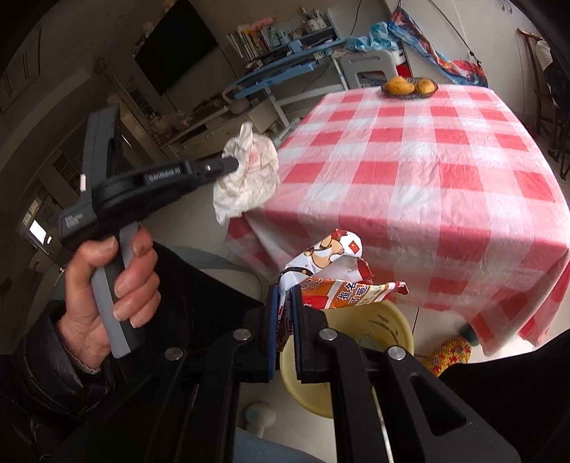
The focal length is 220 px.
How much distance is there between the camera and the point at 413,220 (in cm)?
18.6

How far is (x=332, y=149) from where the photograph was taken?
335 millimetres

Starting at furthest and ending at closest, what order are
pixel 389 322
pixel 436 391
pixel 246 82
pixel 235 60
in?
pixel 235 60 → pixel 246 82 → pixel 389 322 → pixel 436 391

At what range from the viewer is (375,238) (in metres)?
0.222

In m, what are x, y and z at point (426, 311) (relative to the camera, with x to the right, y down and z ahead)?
(0.375, 0.193, 0.470)

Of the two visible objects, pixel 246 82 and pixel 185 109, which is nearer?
pixel 246 82

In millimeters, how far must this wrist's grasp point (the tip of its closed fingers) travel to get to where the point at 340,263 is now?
51

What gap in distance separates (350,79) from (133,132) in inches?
148.69

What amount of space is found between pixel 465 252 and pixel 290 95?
180.2 cm

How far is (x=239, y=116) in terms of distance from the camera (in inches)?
59.79

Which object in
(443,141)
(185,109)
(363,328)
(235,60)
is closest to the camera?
(443,141)

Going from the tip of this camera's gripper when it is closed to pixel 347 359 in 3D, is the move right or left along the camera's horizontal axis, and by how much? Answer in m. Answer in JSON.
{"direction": "right", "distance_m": 0.020}

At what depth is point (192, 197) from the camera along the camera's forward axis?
1.710 meters

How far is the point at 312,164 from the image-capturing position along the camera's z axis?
1.074ft

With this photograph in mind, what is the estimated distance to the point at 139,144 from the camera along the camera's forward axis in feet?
10.273

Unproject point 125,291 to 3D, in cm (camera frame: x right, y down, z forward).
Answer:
(-13.0, 4.3, 14.1)

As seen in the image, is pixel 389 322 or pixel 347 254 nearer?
pixel 347 254

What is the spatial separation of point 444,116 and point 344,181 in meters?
0.256

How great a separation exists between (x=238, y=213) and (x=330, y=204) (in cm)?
10.7

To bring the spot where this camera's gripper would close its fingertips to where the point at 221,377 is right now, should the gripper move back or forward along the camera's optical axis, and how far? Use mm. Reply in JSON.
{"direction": "back", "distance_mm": 73}

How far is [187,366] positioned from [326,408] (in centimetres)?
32.1

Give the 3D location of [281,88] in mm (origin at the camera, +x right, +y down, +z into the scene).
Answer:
(-27, -1235, 1499)

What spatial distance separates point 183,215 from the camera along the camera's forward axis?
5.209 ft

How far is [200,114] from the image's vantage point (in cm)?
179.4

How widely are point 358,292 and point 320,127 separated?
1.229ft

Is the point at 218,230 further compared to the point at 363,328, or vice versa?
the point at 218,230

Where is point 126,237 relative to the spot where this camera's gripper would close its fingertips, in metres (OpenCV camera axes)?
(-0.135, -0.038, 0.021)
